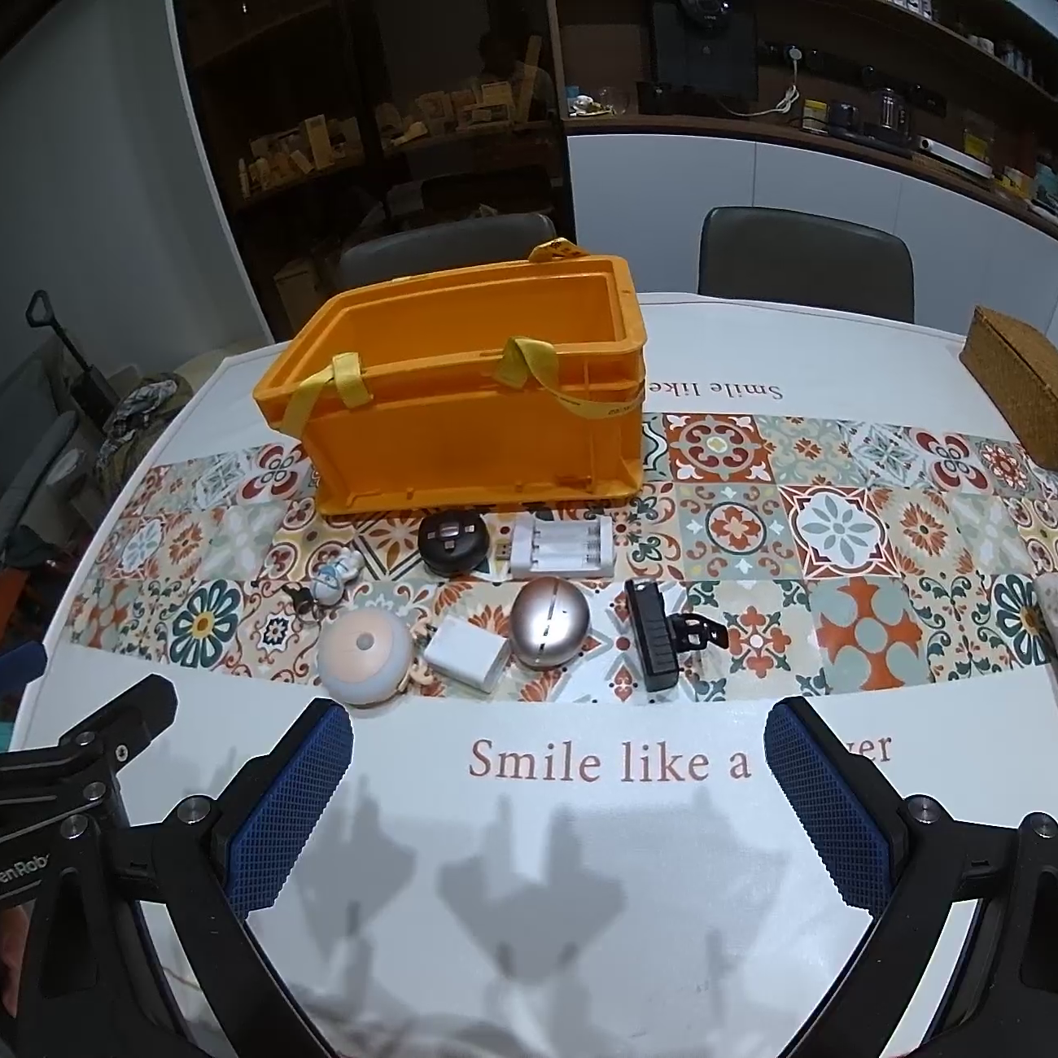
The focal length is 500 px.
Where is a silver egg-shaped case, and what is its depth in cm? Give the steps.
Location: (551, 623)
Endpoints: (548, 577), (548, 670)
Size in the image = 670 - 577 = 93 px
Physical size ≈ 6.1 cm
Depth = focal length * physical size / size in the image = 500 * 6.1 / 93 = 32.8 cm
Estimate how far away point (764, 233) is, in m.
0.581
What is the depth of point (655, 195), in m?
0.820
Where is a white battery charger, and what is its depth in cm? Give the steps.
Location: (563, 548)
Endpoints: (509, 546), (614, 546)
Size in the image = 614 - 509 = 105 px
Physical size ≈ 7.6 cm
Depth = focal length * physical size / size in the image = 500 * 7.6 / 105 = 36.2 cm
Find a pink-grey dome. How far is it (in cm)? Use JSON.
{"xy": [365, 656], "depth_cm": 30.6}
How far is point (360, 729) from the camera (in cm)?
30.9
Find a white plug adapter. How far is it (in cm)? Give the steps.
Location: (467, 652)
Endpoints: (431, 637), (503, 670)
Size in the image = sqrt((503 - 431)^2 + (670 - 637)^2) = 79 px
Physical size ≈ 5.2 cm
Depth = focal length * physical size / size in the image = 500 * 5.2 / 79 = 32.9 cm
